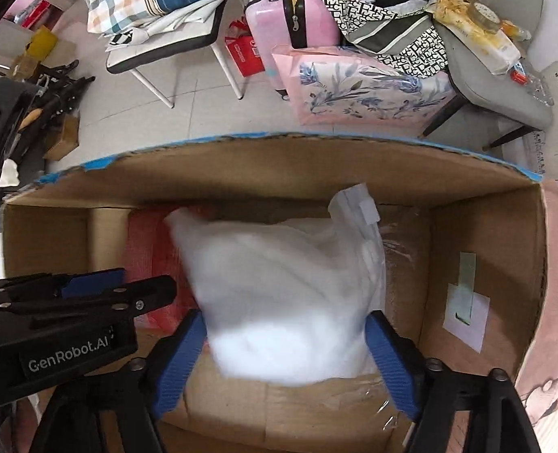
Using depth, how far is the point at x=407, y=324 from the point at x=459, y=305, in m? -> 0.056 metres
what is distance of the point at x=459, y=305 to the camera
Use m. -> 0.109 metres
Depth of the point at x=407, y=324 from the viewer, in m? -> 0.157 metres
Tell me the distance from the camera to the point at x=373, y=311. Use m. -> 0.103 metres
Let me know whether the point at x=367, y=104 is farther from the camera than 1 metre. -> no
So how far away from us is the point at x=350, y=141 in this picture, in m? -> 0.064 metres
Tell me the distance from the camera to the point at x=89, y=230. Use m. -> 0.203 metres
